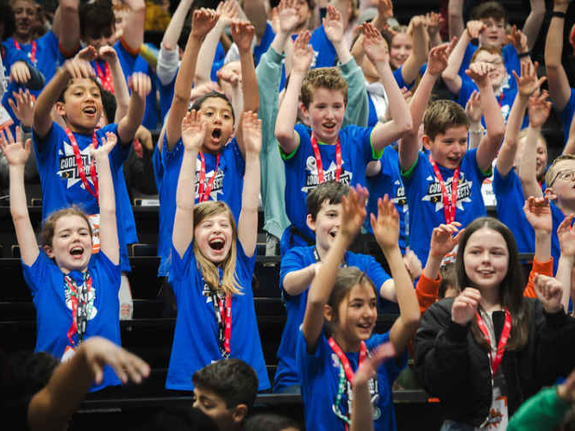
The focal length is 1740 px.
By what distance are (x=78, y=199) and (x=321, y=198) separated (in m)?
2.19

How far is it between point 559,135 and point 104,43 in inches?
161

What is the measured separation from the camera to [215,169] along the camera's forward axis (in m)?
9.85

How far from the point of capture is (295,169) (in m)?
9.32

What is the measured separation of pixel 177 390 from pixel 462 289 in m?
1.54

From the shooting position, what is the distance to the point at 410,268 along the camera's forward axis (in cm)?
791

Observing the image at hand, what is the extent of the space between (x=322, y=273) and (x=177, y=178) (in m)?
3.45

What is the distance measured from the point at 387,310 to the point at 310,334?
313 cm

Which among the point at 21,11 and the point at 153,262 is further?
the point at 21,11

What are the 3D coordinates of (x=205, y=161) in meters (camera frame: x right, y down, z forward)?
(-0.46, -0.30, 9.86)

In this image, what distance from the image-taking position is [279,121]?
908 cm

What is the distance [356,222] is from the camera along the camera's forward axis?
644 cm

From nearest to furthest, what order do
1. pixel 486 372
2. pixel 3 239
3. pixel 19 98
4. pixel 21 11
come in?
pixel 486 372
pixel 19 98
pixel 3 239
pixel 21 11

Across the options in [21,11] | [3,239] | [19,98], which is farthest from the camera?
[21,11]

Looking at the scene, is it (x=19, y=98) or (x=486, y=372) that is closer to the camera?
(x=486, y=372)

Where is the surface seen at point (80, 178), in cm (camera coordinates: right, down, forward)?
(-116, -21, 979)

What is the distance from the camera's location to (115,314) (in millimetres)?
8240

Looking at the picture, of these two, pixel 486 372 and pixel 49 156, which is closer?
pixel 486 372

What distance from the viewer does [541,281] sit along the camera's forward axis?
21.3 feet

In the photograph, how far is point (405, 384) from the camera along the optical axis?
28.0 feet

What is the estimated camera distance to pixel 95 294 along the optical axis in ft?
27.0

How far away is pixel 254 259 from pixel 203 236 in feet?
1.57

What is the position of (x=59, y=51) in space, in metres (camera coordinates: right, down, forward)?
(-1.70, -1.22, 12.99)
